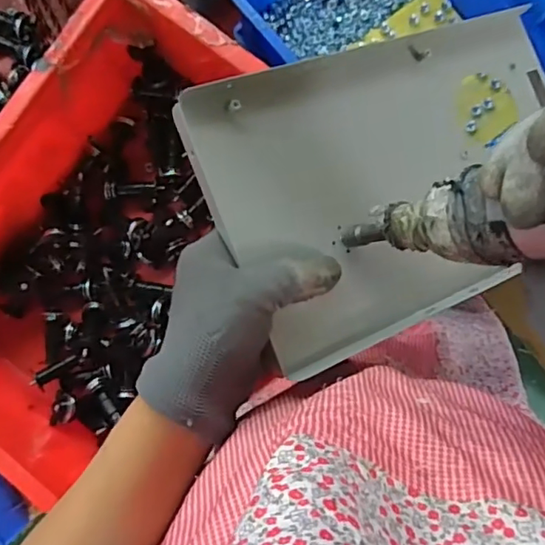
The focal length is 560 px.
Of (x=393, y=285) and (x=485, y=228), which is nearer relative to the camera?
(x=485, y=228)

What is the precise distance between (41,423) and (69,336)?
91 mm

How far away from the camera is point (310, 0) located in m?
0.59

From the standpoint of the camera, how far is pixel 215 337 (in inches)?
11.12

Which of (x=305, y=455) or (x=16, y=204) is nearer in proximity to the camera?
(x=305, y=455)

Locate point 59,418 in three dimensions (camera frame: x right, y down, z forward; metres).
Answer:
(-0.212, 0.145, 0.542)

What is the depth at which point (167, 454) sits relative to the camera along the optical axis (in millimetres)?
299

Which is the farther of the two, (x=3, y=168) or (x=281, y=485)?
(x=3, y=168)

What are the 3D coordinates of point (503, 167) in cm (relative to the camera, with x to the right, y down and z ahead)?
(8.3, -3.8, 20.3)

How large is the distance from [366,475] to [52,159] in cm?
47.8

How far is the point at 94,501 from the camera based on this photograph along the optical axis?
29.5 centimetres

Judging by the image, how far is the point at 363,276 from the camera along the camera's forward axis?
34.2cm

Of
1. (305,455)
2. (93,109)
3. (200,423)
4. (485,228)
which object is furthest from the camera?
(93,109)

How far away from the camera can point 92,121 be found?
0.57 meters

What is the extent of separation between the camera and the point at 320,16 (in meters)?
0.59

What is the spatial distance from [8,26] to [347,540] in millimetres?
651

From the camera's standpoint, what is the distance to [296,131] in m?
0.34

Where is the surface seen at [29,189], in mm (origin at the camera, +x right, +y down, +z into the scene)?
(-250, -85, 561)

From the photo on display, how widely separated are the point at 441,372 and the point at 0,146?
408mm

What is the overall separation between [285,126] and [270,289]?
0.11 metres

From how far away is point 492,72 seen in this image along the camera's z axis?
1.315 feet

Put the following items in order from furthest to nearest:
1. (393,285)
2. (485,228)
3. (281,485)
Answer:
(393,285)
(485,228)
(281,485)

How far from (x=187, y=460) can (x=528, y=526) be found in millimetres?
178
